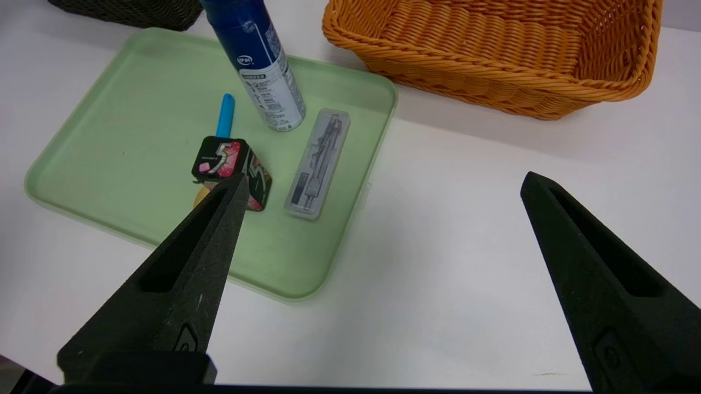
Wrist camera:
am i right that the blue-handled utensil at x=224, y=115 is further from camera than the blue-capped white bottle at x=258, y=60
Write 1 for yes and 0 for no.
1
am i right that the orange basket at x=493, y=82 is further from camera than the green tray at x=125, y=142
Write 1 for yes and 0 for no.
0
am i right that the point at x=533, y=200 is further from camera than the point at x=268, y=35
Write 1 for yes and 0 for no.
0
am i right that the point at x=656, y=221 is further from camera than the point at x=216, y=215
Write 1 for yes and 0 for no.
1
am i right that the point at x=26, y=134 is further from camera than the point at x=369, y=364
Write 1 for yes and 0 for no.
1
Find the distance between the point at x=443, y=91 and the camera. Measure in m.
0.392
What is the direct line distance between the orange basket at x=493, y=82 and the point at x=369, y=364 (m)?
0.277
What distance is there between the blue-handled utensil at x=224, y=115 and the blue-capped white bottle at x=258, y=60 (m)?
0.128
